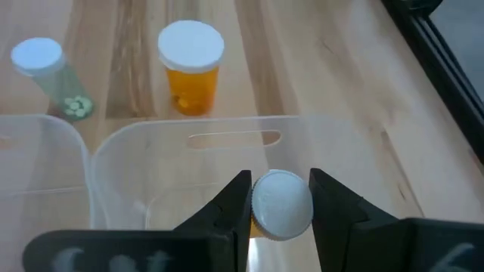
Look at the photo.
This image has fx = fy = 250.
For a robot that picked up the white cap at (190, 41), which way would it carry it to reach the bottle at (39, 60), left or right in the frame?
left
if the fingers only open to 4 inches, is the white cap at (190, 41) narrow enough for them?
yes
